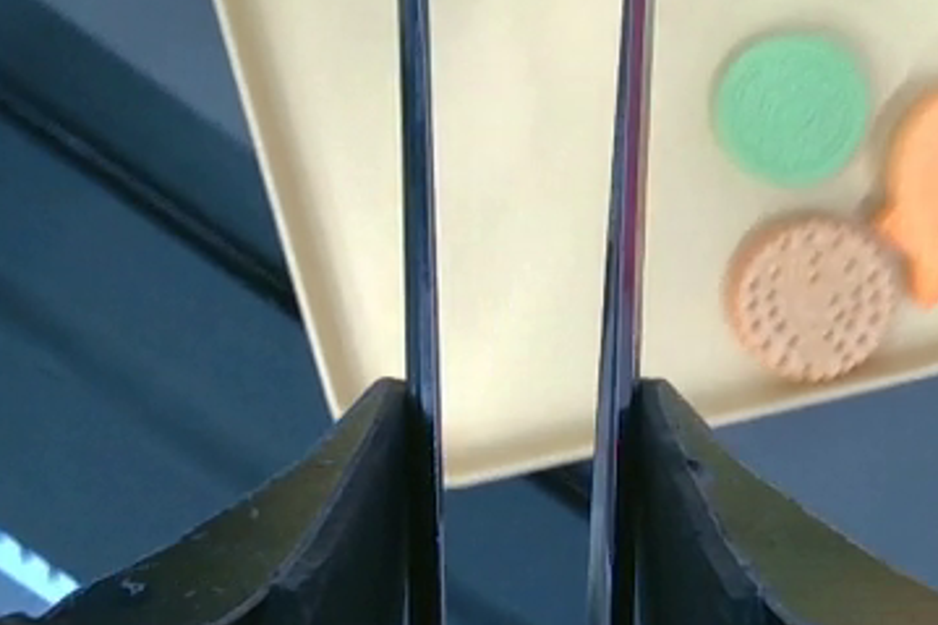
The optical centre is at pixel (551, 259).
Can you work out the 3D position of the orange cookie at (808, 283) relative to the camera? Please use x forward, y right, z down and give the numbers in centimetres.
[29.8, 7.5, 0.7]
